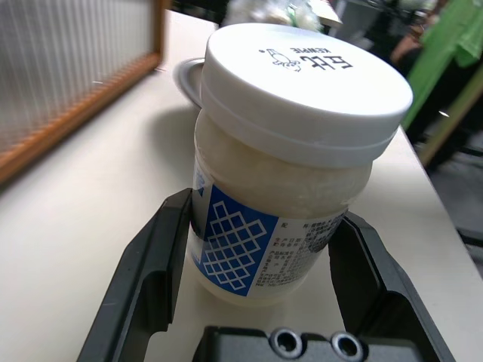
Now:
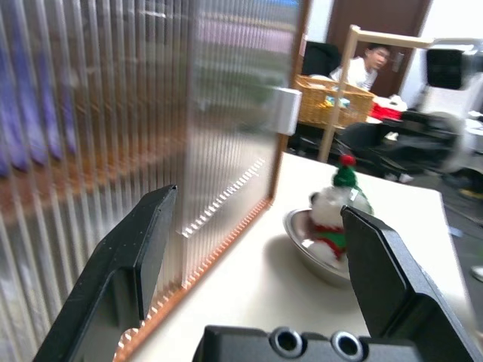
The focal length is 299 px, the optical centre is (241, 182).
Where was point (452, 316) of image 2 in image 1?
on the gripper
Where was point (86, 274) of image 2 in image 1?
on the gripper
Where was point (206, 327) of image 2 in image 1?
on the gripper
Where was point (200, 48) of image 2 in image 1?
out of view
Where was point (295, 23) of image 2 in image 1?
out of view
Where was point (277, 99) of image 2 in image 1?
out of view
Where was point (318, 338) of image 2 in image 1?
on the gripper
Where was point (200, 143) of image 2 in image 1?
out of view
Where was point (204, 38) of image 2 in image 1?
out of view
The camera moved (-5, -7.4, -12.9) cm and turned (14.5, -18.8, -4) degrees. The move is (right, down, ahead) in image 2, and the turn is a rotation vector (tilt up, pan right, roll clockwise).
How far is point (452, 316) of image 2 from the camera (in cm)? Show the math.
Same point in image 1: it moves with the camera, so can't triangulate
Depth ≈ 6.3 cm
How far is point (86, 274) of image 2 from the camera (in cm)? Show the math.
Same point in image 1: it moves with the camera, so can't triangulate
Depth ≈ 6.5 cm
